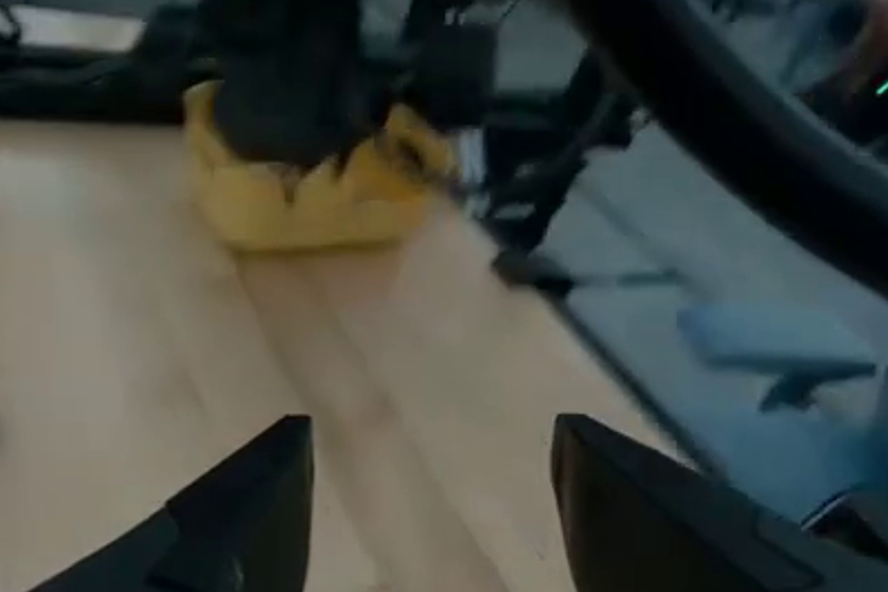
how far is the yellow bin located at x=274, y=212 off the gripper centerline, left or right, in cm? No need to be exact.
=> 6 cm to the left.
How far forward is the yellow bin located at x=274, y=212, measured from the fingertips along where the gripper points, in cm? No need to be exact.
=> 30 cm.
